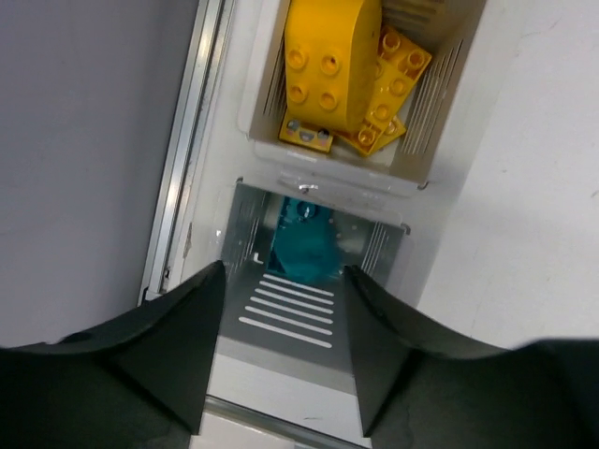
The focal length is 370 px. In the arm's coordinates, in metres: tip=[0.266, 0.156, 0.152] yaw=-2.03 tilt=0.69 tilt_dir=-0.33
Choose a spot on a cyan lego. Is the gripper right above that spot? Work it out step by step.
Cyan lego: pixel (304, 251)
Going straight down, the gripper lands at: (306, 224)
Error right in the picture ≈ -0.001 m
Error up in the picture ≈ -0.017 m
Picture right, in the arm's axes = (cos(yaw), sin(yaw)) = (cos(-2.03), sin(-2.03)) = (-0.443, -0.896)
Picture up, in the arm's axes = (-sin(yaw), cos(yaw)) = (0.896, -0.443)
Move = error right · picture right + error up · picture up = -0.001 · (-0.443, -0.896) + (-0.017) · (0.896, -0.443) = (-0.015, 0.008) m
Target = tip + move = (0.266, 0.156) + (-0.015, 0.008) = (0.251, 0.164) m
Distance to move = √((-0.015)² + 0.008²) = 0.017 m
Lined up (within 0.02 m)? 0.017 < 0.02, so yes
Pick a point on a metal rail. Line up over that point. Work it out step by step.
Metal rail: pixel (182, 159)
Going straight down, the gripper lands at: (306, 224)
Error right in the picture ≈ -0.115 m
Error up in the picture ≈ 0.043 m
Picture right, in the arm's axes = (cos(yaw), sin(yaw)) = (cos(-2.03), sin(-2.03)) = (-0.443, -0.896)
Picture up, in the arm's axes = (-sin(yaw), cos(yaw)) = (0.896, -0.443)
Move = error right · picture right + error up · picture up = -0.115 · (-0.443, -0.896) + 0.043 · (0.896, -0.443) = (0.089, 0.084) m
Target = tip + move = (0.266, 0.156) + (0.089, 0.084) = (0.355, 0.240) m
Distance to move = √(0.089² + 0.084²) = 0.122 m
Lined up already (within 0.02 m)? 0.122 ≥ 0.02, so no
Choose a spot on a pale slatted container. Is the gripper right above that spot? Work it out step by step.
Pale slatted container: pixel (282, 323)
Going straight down, the gripper lands at: (306, 224)
Error right in the picture ≈ -0.007 m
Error up in the picture ≈ -0.042 m
Picture right, in the arm's axes = (cos(yaw), sin(yaw)) = (cos(-2.03), sin(-2.03)) = (-0.443, -0.896)
Picture up, in the arm's axes = (-sin(yaw), cos(yaw)) = (0.896, -0.443)
Move = error right · picture right + error up · picture up = -0.007 · (-0.443, -0.896) + (-0.042) · (0.896, -0.443) = (-0.035, 0.025) m
Target = tip + move = (0.266, 0.156) + (-0.035, 0.025) = (0.231, 0.181) m
Distance to move = √((-0.035)² + 0.025²) = 0.043 m
Lined up (within 0.02 m)? 0.043 ≥ 0.02, so no
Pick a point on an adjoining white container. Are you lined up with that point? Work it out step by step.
Adjoining white container: pixel (267, 112)
Going straight down, the gripper lands at: (306, 224)
Error right in the picture ≈ -0.013 m
Error up in the picture ≈ 0.066 m
Picture right, in the arm's axes = (cos(yaw), sin(yaw)) = (cos(-2.03), sin(-2.03)) = (-0.443, -0.896)
Picture up, in the arm's axes = (-sin(yaw), cos(yaw)) = (0.896, -0.443)
Move = error right · picture right + error up · picture up = -0.013 · (-0.443, -0.896) + 0.066 · (0.896, -0.443) = (0.065, -0.018) m
Target = tip + move = (0.266, 0.156) + (0.065, -0.018) = (0.331, 0.138) m
Distance to move = √(0.065² + (-0.018)²) = 0.067 m
Lined up (within 0.02 m)? 0.067 ≥ 0.02, so no
